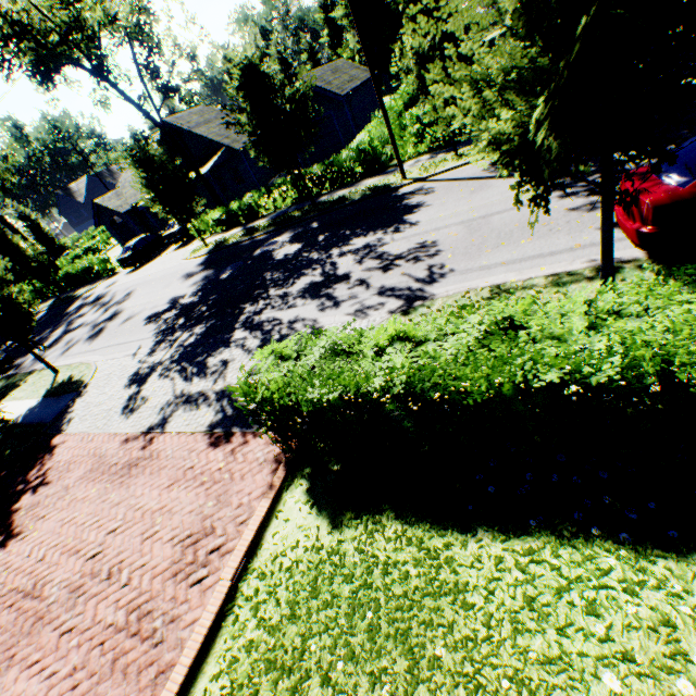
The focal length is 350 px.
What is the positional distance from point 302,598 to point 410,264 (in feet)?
25.5

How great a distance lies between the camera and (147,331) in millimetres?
14336

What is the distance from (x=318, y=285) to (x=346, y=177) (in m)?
10.8

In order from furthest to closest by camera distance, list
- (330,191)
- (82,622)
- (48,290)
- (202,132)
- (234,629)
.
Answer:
(48,290) → (202,132) → (330,191) → (82,622) → (234,629)

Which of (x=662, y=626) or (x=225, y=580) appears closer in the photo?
(x=662, y=626)

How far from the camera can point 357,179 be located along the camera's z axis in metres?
18.7

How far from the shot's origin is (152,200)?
19203mm

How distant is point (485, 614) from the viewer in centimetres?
318

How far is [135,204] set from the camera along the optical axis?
3578 cm

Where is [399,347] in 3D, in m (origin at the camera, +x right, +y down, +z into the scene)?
(0.64, -0.01, 4.34)

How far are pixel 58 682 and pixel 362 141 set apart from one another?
68.0 ft

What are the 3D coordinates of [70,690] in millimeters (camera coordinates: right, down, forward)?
(-3287, 4046, 4117)

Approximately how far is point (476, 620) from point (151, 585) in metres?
4.37

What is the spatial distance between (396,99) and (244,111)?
15.4m

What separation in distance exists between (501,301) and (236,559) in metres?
4.74

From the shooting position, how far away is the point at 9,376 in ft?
57.8

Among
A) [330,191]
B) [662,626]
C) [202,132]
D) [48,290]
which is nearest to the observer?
[662,626]

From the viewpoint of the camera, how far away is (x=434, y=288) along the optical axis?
8.09m

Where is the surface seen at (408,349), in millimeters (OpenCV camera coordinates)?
(779, 21, 4492)

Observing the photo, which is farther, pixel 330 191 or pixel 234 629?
pixel 330 191

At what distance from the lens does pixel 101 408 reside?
10.5 meters

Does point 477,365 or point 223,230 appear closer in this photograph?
point 477,365

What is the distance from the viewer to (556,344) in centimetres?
338
